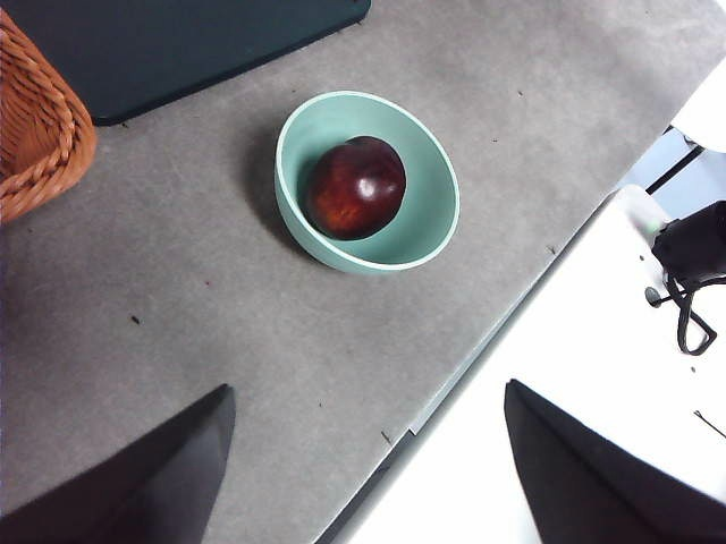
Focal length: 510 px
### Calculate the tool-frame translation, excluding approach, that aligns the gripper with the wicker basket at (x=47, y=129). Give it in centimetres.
left: 15.1 centimetres; up: 4.9 centimetres

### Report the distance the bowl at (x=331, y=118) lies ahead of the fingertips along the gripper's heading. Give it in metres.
0.244 metres

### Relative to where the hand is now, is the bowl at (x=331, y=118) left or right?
left

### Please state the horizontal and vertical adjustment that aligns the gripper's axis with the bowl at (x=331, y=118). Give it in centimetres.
left: 2.7 centimetres; up: 4.8 centimetres

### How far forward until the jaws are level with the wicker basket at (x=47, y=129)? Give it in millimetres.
143 millimetres

